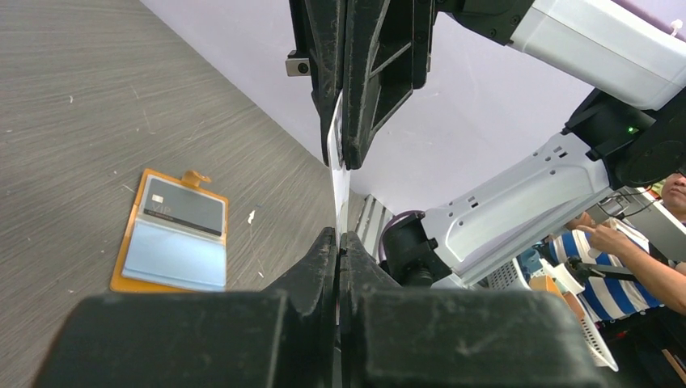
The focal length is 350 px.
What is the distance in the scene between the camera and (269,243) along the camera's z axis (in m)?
0.461

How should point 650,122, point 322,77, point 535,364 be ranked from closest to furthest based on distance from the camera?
1. point 535,364
2. point 322,77
3. point 650,122

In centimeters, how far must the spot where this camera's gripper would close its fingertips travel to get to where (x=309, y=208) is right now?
43.7

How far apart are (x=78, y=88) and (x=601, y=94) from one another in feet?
1.951

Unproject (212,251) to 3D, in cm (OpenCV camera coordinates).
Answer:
(-14.1, 6.0, 37.6)

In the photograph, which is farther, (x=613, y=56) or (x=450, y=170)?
(x=450, y=170)

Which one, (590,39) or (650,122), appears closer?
(590,39)

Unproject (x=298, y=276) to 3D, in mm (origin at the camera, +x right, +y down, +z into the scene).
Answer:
(-12, 21, 94)

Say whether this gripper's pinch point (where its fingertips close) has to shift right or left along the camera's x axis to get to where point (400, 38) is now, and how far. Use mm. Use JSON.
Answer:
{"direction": "right", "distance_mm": 30}

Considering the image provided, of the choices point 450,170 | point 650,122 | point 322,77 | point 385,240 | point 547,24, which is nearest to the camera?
point 322,77

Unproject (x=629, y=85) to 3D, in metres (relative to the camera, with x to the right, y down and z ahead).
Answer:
(0.248, -0.096, 0.299)

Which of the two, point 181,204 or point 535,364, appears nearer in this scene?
point 535,364

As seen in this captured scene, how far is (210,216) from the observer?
410 millimetres

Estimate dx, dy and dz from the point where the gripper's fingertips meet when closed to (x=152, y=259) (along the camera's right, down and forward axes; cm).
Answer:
(-17.6, 4.2, 17.6)

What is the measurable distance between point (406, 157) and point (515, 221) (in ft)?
1.174

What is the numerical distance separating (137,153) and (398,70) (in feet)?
1.177

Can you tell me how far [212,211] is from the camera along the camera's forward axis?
0.416 m

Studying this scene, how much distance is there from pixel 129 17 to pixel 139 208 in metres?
0.443

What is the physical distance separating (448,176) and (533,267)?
38.2 cm

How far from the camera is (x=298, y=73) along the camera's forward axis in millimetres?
195

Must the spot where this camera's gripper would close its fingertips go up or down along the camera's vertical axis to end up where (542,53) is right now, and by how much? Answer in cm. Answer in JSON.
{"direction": "up", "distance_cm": 13.1}

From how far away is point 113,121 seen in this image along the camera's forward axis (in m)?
0.419

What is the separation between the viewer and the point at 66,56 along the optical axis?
0.437 m

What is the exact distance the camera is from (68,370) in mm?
30

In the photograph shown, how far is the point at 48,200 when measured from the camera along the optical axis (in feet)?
1.006

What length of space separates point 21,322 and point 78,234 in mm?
85

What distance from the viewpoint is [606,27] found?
26.6 cm
